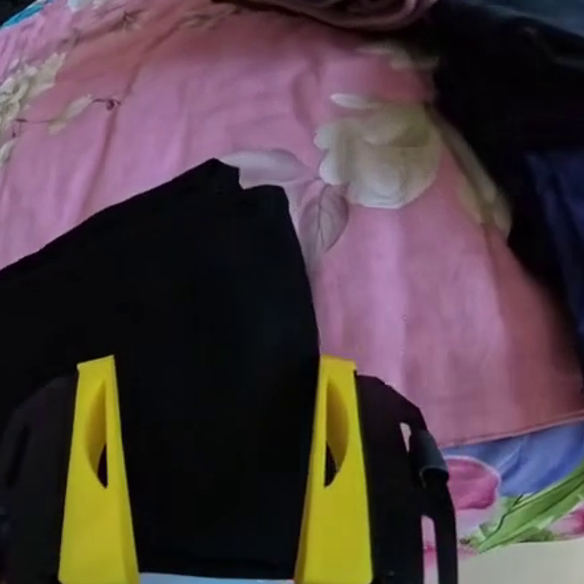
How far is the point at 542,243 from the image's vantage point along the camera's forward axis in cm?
17.0

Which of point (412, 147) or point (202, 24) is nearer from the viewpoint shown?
point (412, 147)

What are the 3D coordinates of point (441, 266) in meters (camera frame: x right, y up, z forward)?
(0.078, 0.015, 0.192)

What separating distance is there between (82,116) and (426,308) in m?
0.325

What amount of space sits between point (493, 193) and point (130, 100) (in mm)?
281

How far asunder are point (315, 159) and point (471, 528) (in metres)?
0.235

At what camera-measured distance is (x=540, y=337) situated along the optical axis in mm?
170

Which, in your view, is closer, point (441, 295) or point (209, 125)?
point (441, 295)

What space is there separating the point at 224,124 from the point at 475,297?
19.6 cm

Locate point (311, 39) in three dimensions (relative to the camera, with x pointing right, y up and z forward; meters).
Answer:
(0.025, 0.215, 0.287)

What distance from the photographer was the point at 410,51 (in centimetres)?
26.4

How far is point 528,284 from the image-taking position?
0.595ft

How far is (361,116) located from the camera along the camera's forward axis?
0.238 meters

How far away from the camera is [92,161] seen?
0.852 feet

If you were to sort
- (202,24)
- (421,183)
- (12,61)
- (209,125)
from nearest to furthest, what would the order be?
1. (421,183)
2. (209,125)
3. (202,24)
4. (12,61)

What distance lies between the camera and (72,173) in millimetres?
258

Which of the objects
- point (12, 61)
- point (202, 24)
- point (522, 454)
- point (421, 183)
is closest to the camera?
point (522, 454)

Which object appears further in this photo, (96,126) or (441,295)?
(96,126)

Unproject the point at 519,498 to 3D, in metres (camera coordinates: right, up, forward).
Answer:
(0.130, -0.103, 0.165)

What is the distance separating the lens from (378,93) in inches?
9.65

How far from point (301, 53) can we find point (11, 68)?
463 mm

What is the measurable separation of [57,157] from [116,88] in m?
0.091

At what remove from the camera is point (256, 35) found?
0.998 feet
